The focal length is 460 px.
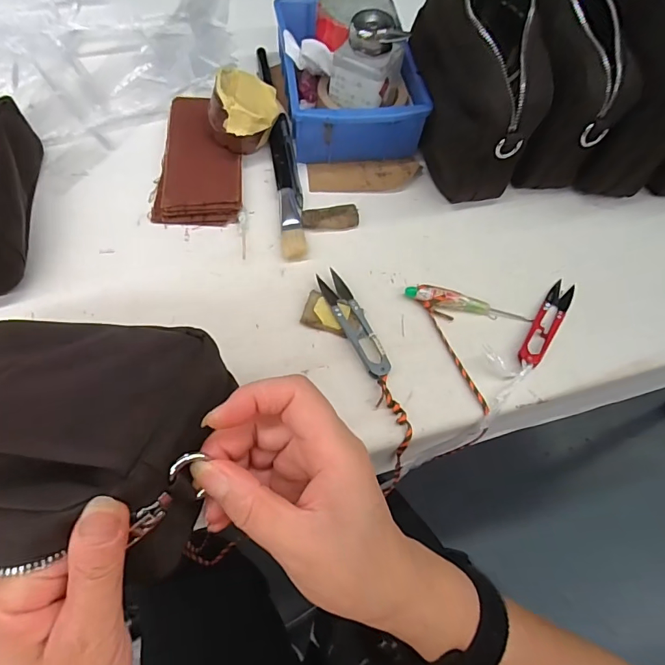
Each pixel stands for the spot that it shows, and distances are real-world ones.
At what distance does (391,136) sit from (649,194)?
0.261 meters

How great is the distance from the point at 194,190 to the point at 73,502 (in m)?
0.316

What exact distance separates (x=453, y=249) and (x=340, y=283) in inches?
4.73

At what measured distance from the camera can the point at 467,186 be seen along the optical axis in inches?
16.83

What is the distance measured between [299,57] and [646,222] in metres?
0.377

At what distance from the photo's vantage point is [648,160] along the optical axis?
0.414 metres

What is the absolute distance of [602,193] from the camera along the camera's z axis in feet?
1.504

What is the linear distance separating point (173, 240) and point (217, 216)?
45 mm

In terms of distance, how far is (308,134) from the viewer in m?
0.434

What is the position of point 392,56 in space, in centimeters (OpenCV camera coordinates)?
(5.4, -24.6, 41.2)

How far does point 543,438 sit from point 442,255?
97.6 centimetres

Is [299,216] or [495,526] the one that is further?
[495,526]

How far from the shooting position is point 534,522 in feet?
4.109

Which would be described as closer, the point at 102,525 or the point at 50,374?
the point at 102,525

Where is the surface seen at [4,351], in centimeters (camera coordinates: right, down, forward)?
(-19.4, 1.1, 26.4)

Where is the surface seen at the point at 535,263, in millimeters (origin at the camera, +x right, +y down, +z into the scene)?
(186, -63, 422)

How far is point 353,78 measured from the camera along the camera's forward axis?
42.2 centimetres

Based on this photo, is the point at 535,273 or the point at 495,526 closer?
the point at 535,273

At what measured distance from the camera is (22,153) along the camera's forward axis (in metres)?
0.402

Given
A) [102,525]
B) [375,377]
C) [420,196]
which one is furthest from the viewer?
[420,196]

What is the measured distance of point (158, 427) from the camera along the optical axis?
0.690ft

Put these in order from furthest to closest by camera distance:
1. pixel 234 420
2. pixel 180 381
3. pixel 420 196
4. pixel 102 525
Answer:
pixel 420 196, pixel 180 381, pixel 234 420, pixel 102 525

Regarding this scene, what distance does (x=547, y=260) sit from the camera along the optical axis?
1.385 feet
